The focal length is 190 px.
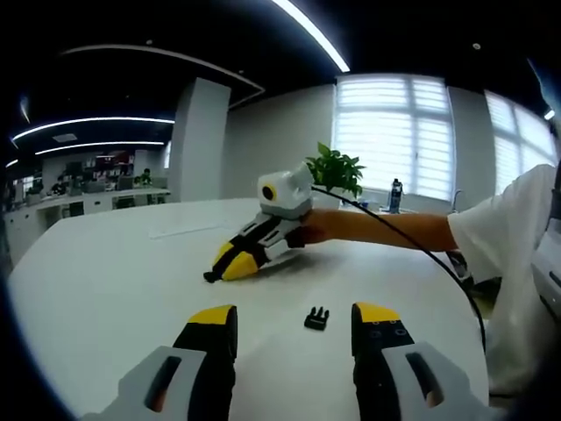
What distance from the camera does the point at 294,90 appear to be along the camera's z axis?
8.492 ft

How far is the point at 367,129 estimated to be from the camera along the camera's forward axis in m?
2.132

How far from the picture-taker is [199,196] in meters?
2.600

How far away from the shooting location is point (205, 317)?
8.2 centimetres

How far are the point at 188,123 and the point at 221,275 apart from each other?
2794 mm

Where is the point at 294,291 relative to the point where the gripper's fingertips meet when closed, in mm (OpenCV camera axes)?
(10, 35, 92)

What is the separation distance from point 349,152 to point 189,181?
2306mm

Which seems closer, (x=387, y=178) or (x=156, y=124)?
(x=387, y=178)

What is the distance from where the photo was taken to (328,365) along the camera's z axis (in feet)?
0.355

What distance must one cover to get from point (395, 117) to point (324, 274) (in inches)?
100.58

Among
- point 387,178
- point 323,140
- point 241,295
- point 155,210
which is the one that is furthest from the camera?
point 323,140

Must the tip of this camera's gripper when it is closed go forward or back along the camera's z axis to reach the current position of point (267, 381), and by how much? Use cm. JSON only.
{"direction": "back", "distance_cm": 3.3}

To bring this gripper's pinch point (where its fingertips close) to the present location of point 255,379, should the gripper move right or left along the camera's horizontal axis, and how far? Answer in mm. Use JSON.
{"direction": "left", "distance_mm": 20}

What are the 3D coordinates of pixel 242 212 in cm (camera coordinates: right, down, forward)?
(-17.4, -3.3, 68.6)

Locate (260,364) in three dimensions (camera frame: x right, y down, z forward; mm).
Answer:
(-21, 106, 107)

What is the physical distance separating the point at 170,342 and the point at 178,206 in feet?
2.460

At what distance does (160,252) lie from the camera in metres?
0.272

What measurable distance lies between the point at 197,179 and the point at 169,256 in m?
2.628

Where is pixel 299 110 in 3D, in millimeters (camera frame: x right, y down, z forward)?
(167, -1773, 2589)

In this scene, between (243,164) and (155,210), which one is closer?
(155,210)

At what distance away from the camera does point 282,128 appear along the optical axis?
9.179ft

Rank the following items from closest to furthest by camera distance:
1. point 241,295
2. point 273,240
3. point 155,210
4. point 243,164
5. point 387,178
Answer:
point 241,295 < point 273,240 < point 155,210 < point 387,178 < point 243,164

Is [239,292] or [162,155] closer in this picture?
[239,292]

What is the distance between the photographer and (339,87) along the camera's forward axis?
2.210m

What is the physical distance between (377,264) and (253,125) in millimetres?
3498

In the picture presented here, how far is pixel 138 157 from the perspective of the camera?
12.243 feet

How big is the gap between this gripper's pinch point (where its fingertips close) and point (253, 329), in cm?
5.9
